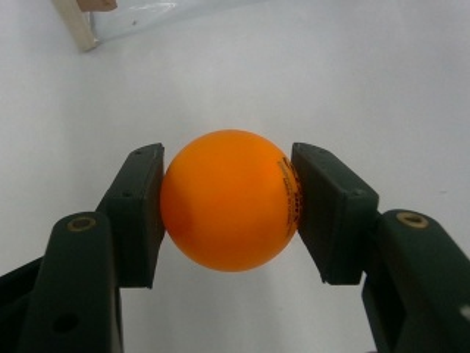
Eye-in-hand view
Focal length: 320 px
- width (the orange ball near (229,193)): 4.0cm
